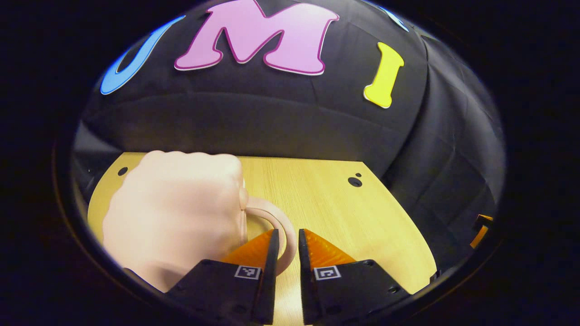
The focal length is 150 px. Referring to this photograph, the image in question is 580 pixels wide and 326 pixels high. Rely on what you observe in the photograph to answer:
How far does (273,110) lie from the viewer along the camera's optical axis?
36.5cm

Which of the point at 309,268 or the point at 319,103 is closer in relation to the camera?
the point at 309,268

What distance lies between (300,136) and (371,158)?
37.4 centimetres

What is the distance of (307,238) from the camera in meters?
0.115

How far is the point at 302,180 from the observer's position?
18.28 inches

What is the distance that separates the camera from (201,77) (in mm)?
229

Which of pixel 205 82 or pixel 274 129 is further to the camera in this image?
pixel 274 129

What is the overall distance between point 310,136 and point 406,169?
586 millimetres

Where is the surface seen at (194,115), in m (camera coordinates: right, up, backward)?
(-0.267, 0.156, -0.307)

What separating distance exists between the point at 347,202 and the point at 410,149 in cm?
53.1

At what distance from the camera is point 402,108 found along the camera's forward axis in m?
0.443

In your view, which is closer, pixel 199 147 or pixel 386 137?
pixel 199 147

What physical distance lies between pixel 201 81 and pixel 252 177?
13.44 inches

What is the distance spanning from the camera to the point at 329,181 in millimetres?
478

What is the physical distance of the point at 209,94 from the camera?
27.6cm

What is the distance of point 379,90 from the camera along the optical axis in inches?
14.63

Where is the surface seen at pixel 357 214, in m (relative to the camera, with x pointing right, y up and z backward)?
(0.187, -0.159, -0.376)

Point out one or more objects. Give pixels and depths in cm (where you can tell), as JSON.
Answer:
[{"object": "pale pink suitcase", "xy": [172, 213]}, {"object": "wooden table", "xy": [335, 203], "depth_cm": 40.1}]
